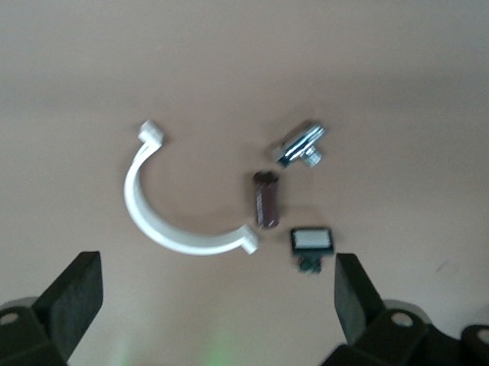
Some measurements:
Suppose someone rolled the black white-faced button @ (x=312, y=242) directly at the white curved clip. Would it head toward the left or right of the photo? Format: JSON
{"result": "left"}

To stop the black white-faced button @ (x=312, y=242) from being pushed sideways into the white curved clip, which side of the black white-faced button @ (x=312, y=242) should a stopper go on, left or right, as the camera sees it? Format: JSON
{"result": "left"}

